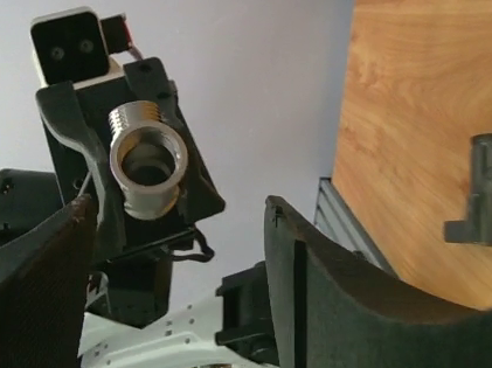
How much is the width of the silver threaded pipe fitting seen at (150, 159) (inches)? 1.0 inches
I'd like the real length of the silver threaded pipe fitting seen at (150, 159), please. (Unit: inches) 1.7 inches
